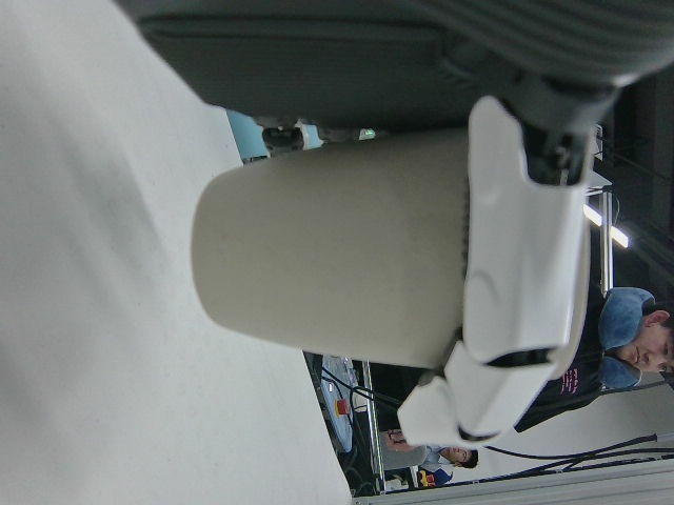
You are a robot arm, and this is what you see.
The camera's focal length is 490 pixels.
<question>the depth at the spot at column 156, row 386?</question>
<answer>About 27.0 centimeters.</answer>
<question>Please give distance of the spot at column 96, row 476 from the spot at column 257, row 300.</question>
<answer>About 14.5 centimeters.</answer>
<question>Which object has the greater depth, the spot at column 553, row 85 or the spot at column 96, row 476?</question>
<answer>The spot at column 96, row 476.</answer>
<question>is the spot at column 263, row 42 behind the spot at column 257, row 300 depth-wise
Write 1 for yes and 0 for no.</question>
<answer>0</answer>
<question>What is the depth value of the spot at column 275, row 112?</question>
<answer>About 9.9 centimeters.</answer>
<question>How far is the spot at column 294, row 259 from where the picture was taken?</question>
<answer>About 12.0 centimeters.</answer>
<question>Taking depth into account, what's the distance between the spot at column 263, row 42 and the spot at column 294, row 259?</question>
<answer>About 5.5 centimeters.</answer>
